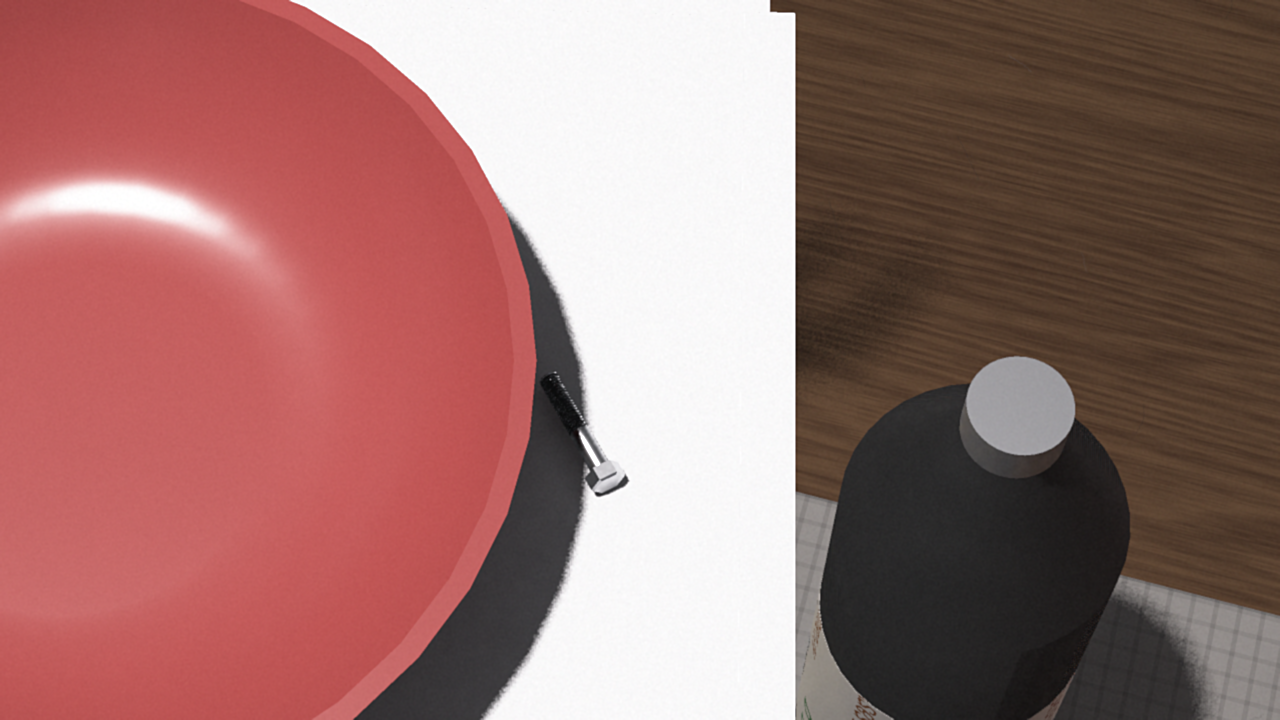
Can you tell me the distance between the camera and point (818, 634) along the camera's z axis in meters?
0.917

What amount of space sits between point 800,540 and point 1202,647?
159 mm

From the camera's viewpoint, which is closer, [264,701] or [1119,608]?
[264,701]

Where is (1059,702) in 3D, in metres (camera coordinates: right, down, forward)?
(0.138, 0.113, 0.919)

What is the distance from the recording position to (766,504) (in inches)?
15.48

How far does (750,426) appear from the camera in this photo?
39.8cm

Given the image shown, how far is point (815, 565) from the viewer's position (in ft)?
3.561

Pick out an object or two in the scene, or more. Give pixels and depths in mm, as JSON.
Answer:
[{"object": "bolt", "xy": [582, 436], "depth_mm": 394}]

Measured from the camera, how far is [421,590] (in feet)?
1.198

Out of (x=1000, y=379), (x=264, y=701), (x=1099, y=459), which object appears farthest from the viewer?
(x=1099, y=459)

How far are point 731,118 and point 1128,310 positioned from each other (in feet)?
5.790

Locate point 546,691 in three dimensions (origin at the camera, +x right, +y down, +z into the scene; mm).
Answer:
(-13, 45, 381)

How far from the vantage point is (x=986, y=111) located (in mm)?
2224

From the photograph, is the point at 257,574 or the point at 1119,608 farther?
the point at 1119,608

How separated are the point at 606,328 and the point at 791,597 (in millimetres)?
49

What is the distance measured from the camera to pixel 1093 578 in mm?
821

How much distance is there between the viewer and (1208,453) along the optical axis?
2097 mm

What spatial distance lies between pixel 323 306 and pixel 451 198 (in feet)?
0.088
